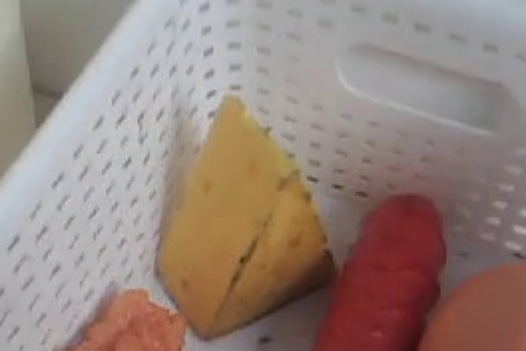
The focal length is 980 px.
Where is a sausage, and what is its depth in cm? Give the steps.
Pixel: (369, 326)
Edges: (327, 312), (415, 344)
Size in pixels = √((415 − 327)² + (344 − 312)²) = 94 px
Physical size ≈ 2.6 cm
Depth = focal length × physical size / size in pixels = 980 × 2.6 / 94 = 27.1 cm
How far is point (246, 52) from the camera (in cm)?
29.3
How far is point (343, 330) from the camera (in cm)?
26.9
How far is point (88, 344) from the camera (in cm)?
25.8
